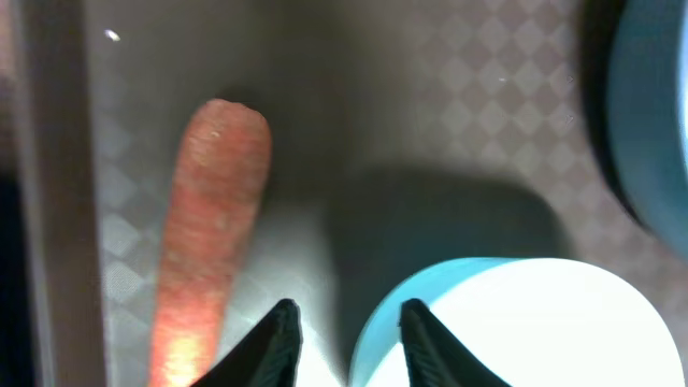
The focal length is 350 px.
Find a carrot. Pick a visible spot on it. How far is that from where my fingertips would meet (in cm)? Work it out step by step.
Where the fingertips would meet: at (343, 317), depth ≈ 9.5 cm
Carrot: at (223, 161), depth ≈ 10.3 cm
Ahead = object depth - fingertip depth = 10.3 - 9.5 = 0.8 cm
Right of the fingertips ≈ -3.6 cm
Down from the fingertips ≈ -4.3 cm
Distance = √(ahead² + right² + down²) = √(0.8² + (-3.6)² + (-4.3)²) = 5.7 cm
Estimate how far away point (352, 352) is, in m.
0.146
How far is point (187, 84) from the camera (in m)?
0.126
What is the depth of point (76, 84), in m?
0.119
